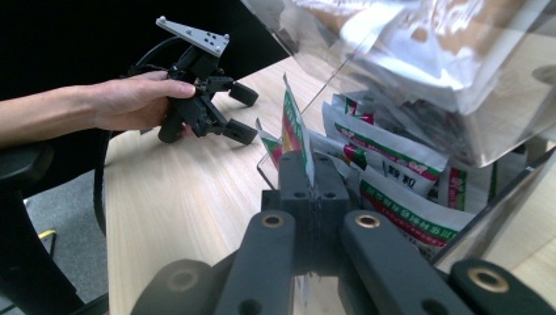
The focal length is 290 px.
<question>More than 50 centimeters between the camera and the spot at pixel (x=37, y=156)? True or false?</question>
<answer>false</answer>
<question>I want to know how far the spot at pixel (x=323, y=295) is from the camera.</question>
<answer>21.0 centimeters</answer>
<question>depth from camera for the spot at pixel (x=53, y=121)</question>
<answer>33.5 centimeters</answer>
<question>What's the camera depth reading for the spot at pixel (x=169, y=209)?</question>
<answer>31.7 centimeters</answer>
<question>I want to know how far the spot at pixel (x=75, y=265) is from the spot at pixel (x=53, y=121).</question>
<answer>130.9 centimeters</answer>
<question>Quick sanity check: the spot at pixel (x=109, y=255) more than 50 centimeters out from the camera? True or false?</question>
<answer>false</answer>
